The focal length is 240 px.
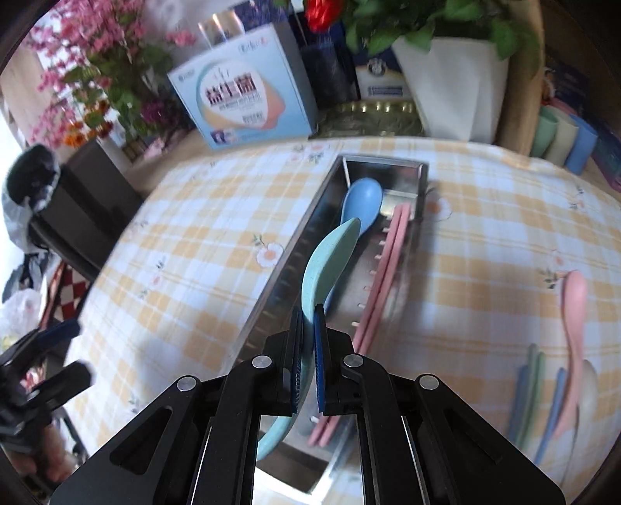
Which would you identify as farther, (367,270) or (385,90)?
(385,90)

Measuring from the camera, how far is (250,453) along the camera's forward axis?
0.150ft

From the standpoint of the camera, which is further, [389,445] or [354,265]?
[354,265]

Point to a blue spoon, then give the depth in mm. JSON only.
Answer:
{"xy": [363, 202], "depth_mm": 224}

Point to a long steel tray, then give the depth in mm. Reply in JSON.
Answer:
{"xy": [280, 272], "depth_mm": 176}

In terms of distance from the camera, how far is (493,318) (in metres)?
0.145

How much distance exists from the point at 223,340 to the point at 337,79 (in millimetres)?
524

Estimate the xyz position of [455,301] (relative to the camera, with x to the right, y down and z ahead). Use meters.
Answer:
(0.120, 0.035, 0.164)

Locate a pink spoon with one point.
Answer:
(574, 310)

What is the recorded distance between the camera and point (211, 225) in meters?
0.300

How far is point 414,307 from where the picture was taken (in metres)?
0.173

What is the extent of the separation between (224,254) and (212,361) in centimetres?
12.1

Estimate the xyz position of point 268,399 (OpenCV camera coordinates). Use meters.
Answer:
(-0.012, 0.043, 0.064)

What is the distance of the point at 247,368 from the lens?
7.3 centimetres

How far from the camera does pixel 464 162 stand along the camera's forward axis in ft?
0.776

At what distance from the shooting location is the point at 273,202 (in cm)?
28.9

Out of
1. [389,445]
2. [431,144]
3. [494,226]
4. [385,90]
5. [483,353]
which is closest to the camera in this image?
[389,445]

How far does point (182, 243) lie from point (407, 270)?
0.923 feet

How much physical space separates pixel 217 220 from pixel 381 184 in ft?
0.686

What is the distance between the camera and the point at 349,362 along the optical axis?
77 mm

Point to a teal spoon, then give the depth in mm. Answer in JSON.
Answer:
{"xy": [326, 267], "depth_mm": 129}
